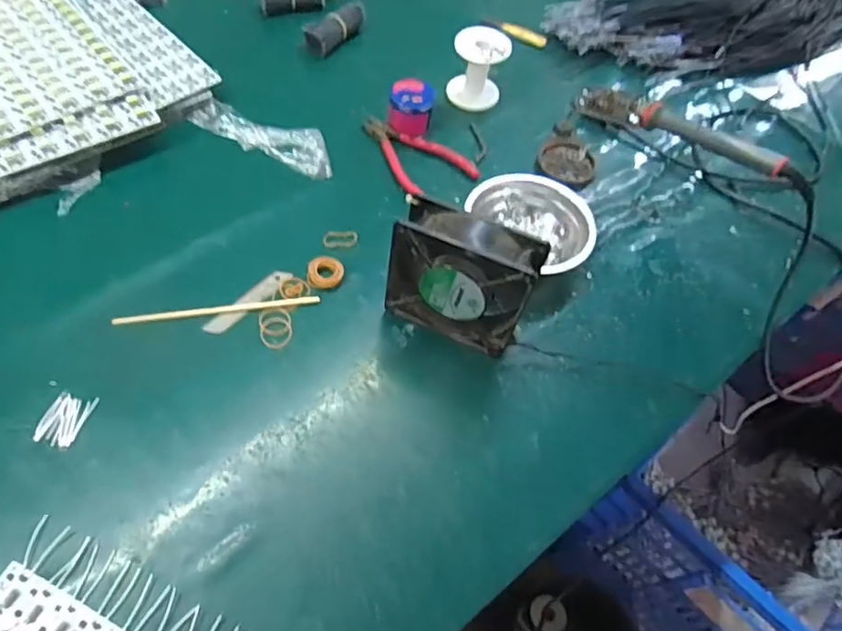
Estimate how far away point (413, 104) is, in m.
0.63
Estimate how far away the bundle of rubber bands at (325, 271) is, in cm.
55.3
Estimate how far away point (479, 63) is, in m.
0.65
